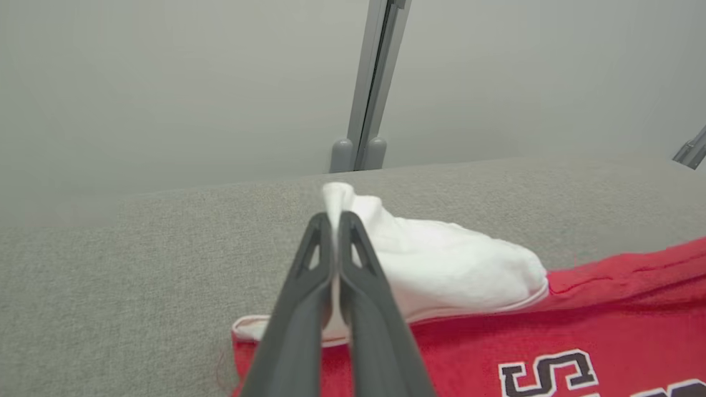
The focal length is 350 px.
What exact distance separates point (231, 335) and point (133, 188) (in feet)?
1.597

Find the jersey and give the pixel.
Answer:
(603, 323)

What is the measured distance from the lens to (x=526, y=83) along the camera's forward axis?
0.709 m

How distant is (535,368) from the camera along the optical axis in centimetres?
21.1

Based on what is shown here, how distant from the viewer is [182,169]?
587 mm

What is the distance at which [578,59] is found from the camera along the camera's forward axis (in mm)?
710

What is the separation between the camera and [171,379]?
180 mm

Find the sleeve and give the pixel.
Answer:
(453, 267)

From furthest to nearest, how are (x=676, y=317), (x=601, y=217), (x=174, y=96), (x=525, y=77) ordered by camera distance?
(x=525, y=77)
(x=174, y=96)
(x=601, y=217)
(x=676, y=317)

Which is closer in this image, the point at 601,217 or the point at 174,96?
the point at 601,217

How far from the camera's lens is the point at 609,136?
0.901m

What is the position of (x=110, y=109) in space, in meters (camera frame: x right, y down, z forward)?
(-0.350, -0.128, 0.491)

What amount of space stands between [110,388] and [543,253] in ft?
1.039

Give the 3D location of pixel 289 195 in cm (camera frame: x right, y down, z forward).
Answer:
(-5.9, -0.2, 32.8)

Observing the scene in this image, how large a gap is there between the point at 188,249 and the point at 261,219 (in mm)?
62

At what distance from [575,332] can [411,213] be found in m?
0.151

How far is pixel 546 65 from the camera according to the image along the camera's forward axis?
0.693 meters

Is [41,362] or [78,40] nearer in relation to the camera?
[41,362]

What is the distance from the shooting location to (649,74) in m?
0.795
